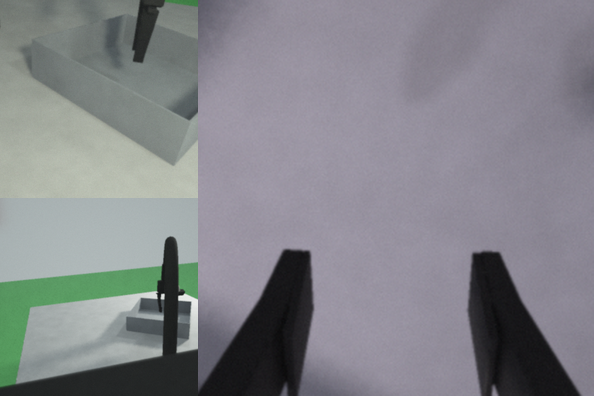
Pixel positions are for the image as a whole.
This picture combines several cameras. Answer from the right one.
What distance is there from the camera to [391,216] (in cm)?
20.8

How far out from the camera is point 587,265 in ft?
0.729

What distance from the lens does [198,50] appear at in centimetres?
17.4

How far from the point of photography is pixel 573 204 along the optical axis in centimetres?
20.8

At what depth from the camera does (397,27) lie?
17.3cm

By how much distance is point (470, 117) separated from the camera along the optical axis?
0.622ft

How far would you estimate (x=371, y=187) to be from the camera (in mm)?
201

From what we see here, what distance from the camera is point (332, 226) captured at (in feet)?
0.686

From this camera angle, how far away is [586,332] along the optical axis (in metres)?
0.239
